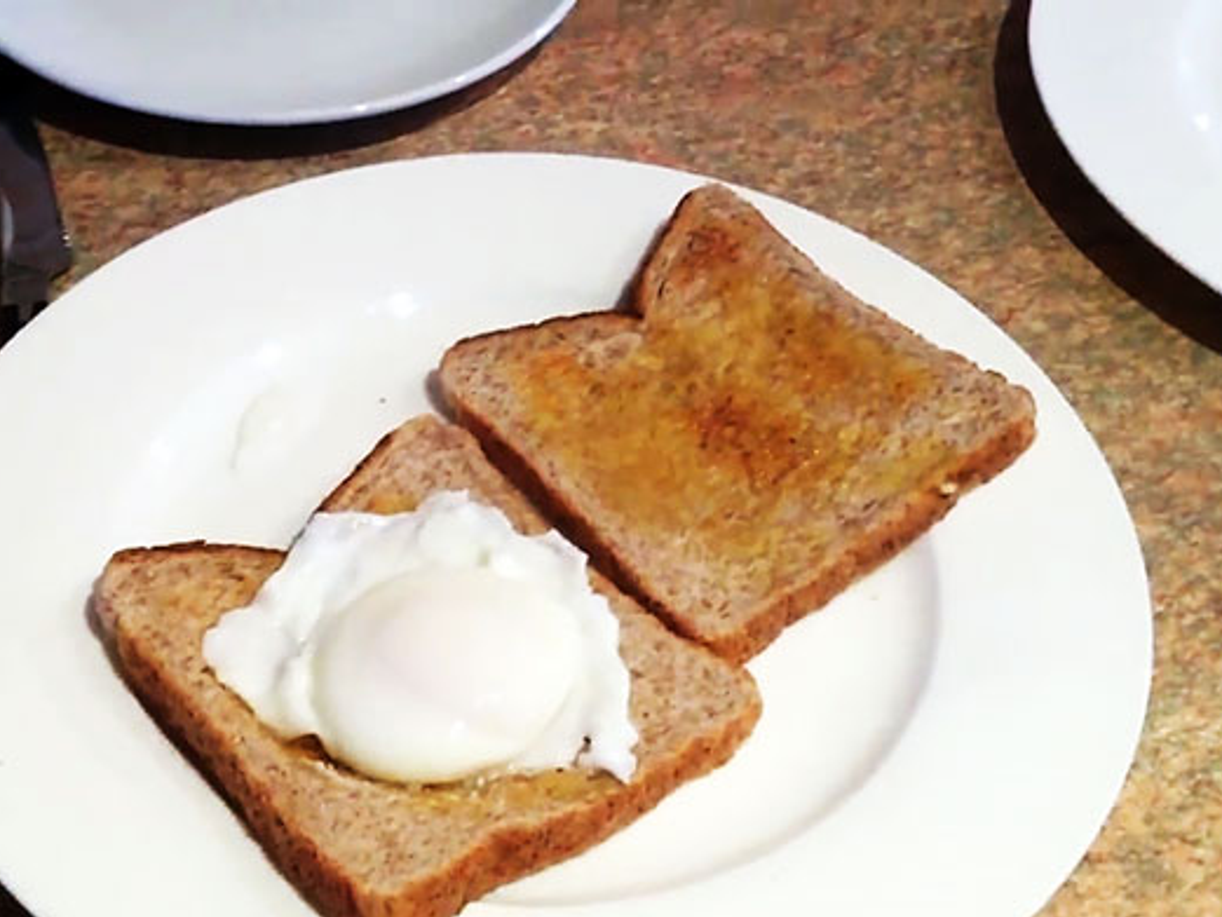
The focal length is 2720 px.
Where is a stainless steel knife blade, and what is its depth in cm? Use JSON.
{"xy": [22, 216], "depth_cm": 68.3}
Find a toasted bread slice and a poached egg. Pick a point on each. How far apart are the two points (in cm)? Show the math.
Toasted bread slice: pixel (737, 430), depth: about 62.9 cm
Poached egg: pixel (432, 646), depth: about 55.7 cm
Difference in the image plane: about 8.1 cm
Depth difference = 62.9 - 55.7 = 7.2 cm
Straight-line distance = sqrt(difference in the image plane^2 + depth difference^2) = sqrt(8.1^2 + 7.2^2) = 10.8 cm
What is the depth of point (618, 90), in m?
0.75
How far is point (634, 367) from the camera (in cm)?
64.2
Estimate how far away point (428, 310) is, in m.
0.66
